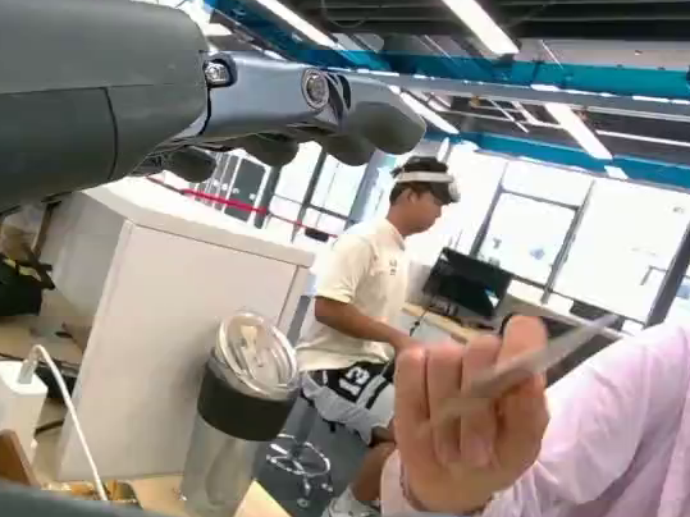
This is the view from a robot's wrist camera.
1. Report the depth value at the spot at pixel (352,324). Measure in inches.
Approximately 71.1 inches.
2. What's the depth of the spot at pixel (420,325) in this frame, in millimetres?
It's roughly 2910 millimetres from the lens.
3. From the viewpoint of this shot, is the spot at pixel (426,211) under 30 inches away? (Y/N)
N
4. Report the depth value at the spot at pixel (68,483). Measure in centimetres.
I'd estimate 43.6 centimetres.
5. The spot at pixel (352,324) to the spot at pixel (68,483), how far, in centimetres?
roughly 139.3 centimetres
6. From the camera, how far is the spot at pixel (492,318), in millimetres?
Estimated at 3174 millimetres.
